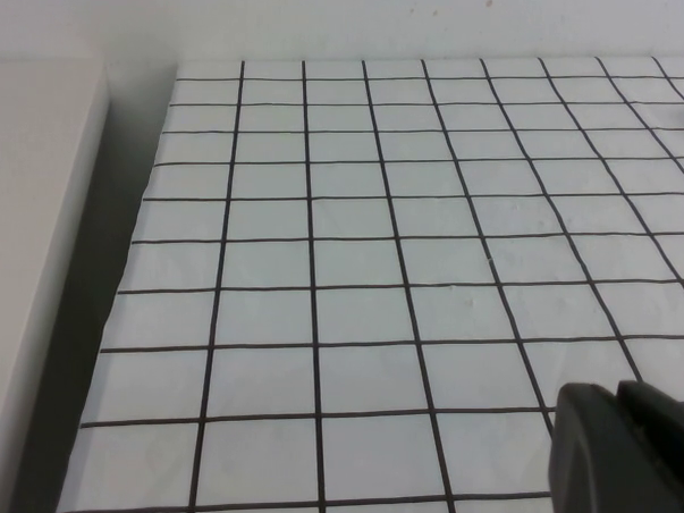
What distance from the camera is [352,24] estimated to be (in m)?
0.559

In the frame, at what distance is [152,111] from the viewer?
592mm

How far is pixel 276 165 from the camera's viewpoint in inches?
18.20

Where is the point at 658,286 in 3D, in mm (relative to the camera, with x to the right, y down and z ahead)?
(175, 17, 383)

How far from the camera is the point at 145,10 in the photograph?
0.534m

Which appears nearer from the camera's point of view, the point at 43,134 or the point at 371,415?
the point at 371,415

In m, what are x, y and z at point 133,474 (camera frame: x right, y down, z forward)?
(-0.086, 0.090, 0.282)

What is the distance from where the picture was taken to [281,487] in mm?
281

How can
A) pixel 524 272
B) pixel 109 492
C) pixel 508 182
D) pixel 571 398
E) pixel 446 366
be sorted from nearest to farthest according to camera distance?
pixel 571 398 → pixel 109 492 → pixel 446 366 → pixel 524 272 → pixel 508 182

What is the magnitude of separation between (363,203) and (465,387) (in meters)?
0.151

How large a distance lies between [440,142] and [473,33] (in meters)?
0.137

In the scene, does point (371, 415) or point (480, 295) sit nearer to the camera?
point (371, 415)

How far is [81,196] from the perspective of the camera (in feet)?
1.477

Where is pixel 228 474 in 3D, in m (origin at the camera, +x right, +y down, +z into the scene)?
(-0.047, 0.091, 0.284)

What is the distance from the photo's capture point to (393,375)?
328mm

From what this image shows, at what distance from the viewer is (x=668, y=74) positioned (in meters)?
0.580

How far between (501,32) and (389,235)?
26.3 cm

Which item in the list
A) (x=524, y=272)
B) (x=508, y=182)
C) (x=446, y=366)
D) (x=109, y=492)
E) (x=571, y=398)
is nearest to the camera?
(x=571, y=398)

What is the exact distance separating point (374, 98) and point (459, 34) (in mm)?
101

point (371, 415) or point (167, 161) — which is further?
point (167, 161)

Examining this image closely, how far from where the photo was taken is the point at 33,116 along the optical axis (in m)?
0.493

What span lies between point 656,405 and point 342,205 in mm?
337

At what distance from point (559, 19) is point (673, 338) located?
1.062 feet
